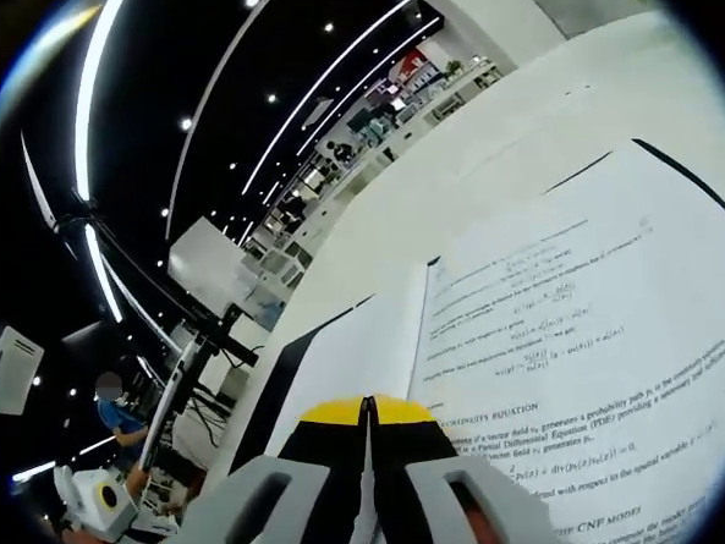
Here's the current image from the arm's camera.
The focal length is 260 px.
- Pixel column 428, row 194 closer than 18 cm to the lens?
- No
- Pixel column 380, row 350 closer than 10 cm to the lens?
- No
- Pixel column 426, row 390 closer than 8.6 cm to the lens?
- No
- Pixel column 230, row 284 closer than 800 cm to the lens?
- Yes
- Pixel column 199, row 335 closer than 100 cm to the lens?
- Yes
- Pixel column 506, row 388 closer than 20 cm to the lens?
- Yes
